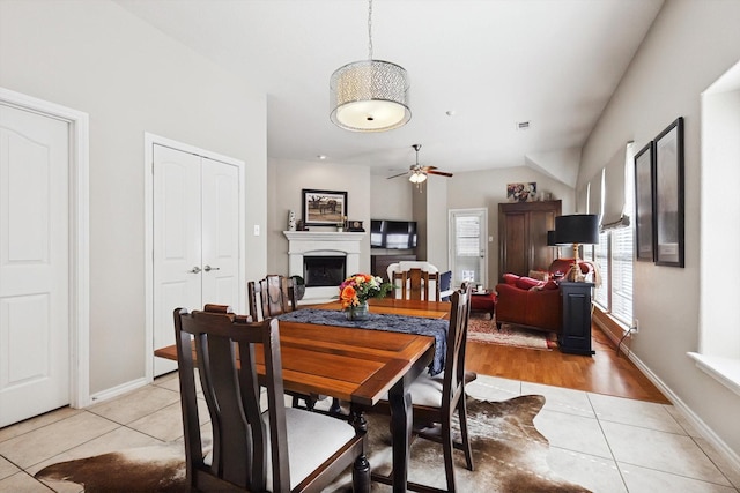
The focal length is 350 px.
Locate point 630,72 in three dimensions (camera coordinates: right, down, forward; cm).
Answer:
(252, -169, 342)

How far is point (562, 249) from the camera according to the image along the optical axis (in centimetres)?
667

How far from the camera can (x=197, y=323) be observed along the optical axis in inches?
39.4

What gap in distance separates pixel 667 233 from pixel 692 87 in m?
0.96

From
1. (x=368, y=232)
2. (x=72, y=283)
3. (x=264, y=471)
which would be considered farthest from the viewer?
(x=368, y=232)

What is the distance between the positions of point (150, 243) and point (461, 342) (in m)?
2.52

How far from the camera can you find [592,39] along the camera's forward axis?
301 centimetres

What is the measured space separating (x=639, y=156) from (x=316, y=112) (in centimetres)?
364

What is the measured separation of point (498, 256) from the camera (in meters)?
7.23

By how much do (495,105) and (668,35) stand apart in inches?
78.4

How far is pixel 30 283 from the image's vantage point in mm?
2215

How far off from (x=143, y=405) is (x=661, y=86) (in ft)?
14.6

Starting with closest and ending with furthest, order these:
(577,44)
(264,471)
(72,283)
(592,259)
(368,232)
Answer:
(264,471) < (72,283) < (577,44) < (592,259) < (368,232)

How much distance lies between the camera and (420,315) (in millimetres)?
2066

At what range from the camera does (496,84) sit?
12.7 ft

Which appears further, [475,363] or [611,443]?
[475,363]

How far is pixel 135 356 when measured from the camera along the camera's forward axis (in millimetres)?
2738

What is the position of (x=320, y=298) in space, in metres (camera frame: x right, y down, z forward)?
(-1.00, 1.06, 7.19)

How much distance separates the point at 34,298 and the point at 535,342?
455 cm

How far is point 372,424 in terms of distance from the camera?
7.02 ft

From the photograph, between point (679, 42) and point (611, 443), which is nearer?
point (611, 443)

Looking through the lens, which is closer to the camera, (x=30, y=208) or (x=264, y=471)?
(x=264, y=471)

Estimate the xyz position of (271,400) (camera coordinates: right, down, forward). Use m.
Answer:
(-0.26, 0.41, 0.94)
